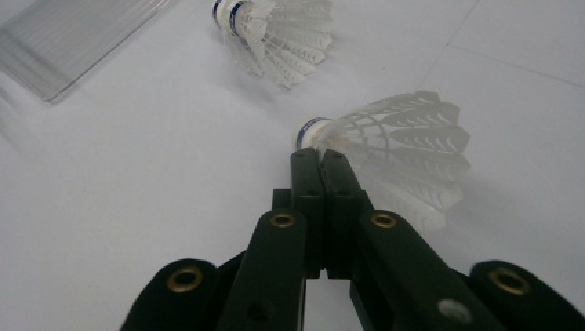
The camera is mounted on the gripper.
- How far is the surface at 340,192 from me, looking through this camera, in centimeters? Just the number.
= 8.3
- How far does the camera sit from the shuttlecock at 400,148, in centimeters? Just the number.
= 14.3
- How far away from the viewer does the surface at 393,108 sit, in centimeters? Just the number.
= 13.9
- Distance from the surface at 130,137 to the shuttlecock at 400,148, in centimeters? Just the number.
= 18.4
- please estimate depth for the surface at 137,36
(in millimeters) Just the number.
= 269
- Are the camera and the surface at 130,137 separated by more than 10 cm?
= Yep.
